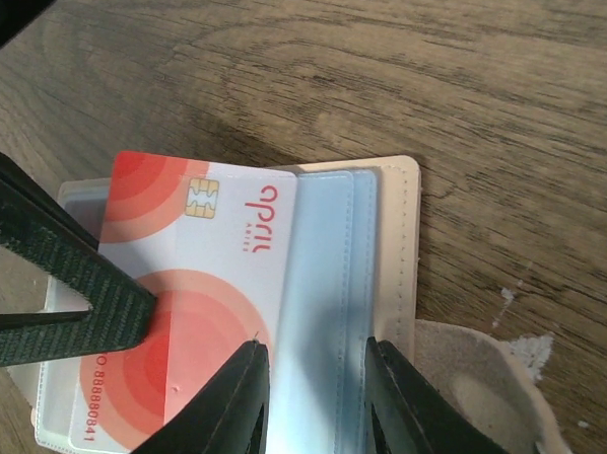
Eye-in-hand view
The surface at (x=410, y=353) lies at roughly 9.8 cm from the camera.
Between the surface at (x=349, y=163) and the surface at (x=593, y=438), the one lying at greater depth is the surface at (x=349, y=163).
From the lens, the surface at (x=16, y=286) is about 19.8 cm away.
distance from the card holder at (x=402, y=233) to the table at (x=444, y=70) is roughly 4.5 cm
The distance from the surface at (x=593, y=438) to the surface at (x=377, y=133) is 8.5 cm.
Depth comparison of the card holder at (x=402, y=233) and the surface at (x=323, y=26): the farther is the surface at (x=323, y=26).
